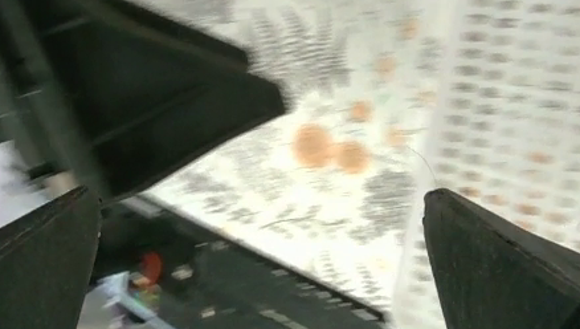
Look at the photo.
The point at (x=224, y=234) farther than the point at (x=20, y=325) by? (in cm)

48.0 cm

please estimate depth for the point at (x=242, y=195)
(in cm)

56.5 cm

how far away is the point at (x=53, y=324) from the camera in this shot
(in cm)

11.9 cm

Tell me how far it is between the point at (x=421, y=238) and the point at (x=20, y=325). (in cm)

38.7 cm

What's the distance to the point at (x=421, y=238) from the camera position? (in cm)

45.8 cm

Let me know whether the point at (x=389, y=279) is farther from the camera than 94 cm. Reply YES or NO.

NO

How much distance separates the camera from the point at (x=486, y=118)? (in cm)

42.0 cm

